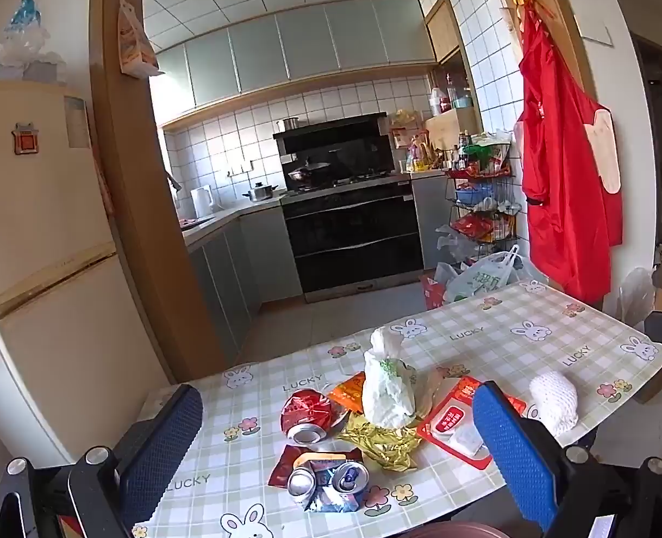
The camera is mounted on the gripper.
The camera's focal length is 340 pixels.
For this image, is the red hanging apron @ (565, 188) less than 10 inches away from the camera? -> no
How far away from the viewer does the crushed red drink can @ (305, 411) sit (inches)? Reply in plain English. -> Looks like 21.9 inches.
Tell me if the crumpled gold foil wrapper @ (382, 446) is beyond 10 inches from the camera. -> yes
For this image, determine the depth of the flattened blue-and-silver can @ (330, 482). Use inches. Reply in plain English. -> Its depth is about 16.2 inches.
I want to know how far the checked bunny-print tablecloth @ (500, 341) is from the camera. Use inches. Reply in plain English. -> The depth is 27.1 inches.
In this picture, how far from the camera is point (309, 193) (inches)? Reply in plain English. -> Approximately 87.6 inches.
